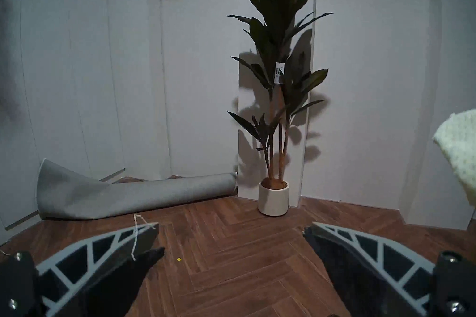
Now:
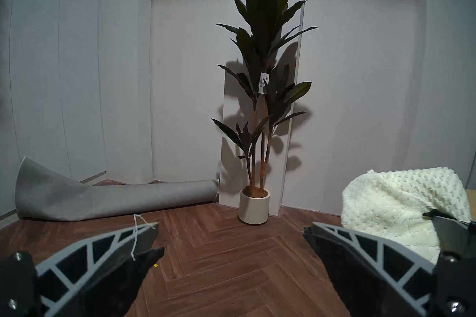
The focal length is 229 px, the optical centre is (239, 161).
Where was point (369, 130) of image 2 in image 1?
[388, 117]
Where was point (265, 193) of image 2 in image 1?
[284, 185]
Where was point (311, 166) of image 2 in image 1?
[330, 155]
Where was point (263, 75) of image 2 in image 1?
[278, 64]
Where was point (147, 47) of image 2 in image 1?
[158, 44]
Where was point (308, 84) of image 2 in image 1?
[325, 72]
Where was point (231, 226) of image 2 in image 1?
[251, 218]
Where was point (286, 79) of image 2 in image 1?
[302, 67]
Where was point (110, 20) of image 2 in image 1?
[120, 18]
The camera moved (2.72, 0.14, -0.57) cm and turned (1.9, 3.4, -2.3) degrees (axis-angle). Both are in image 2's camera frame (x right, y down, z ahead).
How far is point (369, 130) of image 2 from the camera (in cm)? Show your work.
In image 1: (388, 117)
Lens distortion: too large to triangulate
Depth ≈ 161.0 cm
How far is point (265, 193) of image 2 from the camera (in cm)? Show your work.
In image 1: (284, 185)
Lens distortion: small
With the camera's turn undone = (284, 185) rotated by (-1.9, -3.4, 2.3) degrees = (269, 194)
Disparity in x = 269 − 265 = 4 px, too small to triangulate
Depth ≈ 166.1 cm
